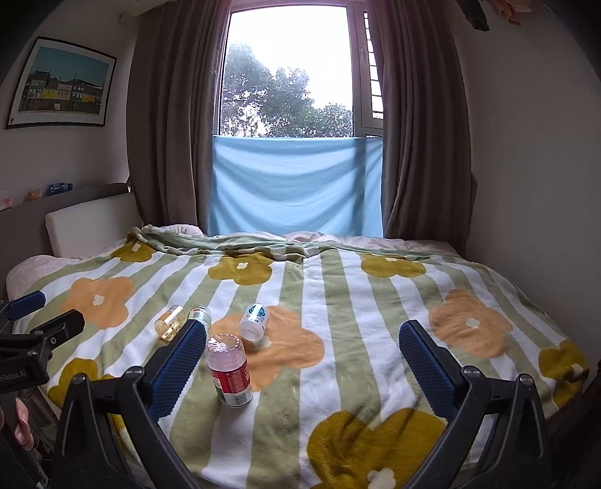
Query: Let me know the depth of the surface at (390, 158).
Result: 114.4 cm
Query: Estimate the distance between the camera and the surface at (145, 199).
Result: 117.7 cm
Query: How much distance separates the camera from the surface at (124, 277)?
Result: 65.4 cm
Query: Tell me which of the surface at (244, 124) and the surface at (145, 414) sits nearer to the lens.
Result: the surface at (145, 414)
